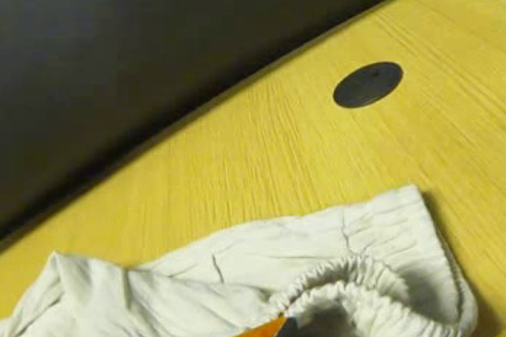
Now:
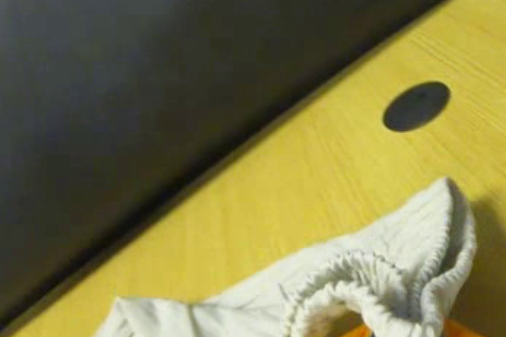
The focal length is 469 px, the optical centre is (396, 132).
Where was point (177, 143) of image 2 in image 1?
[131, 105]
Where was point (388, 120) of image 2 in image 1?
[339, 96]
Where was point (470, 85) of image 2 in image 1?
[424, 69]
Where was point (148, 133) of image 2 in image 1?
[104, 93]
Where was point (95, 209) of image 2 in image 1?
[46, 165]
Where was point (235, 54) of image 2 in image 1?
[197, 21]
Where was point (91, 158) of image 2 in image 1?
[46, 113]
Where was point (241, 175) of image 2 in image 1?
[189, 142]
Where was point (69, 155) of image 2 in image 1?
[26, 109]
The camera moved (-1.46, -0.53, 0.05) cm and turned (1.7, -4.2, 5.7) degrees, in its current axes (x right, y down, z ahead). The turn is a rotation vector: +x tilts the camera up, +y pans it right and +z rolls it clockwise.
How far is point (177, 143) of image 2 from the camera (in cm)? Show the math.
In image 1: (131, 105)
Lens distortion: too large to triangulate
Estimated depth ≈ 40.4 cm
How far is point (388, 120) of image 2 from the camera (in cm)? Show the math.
In image 1: (339, 96)
Lens distortion: too large to triangulate
Estimated depth ≈ 35.2 cm
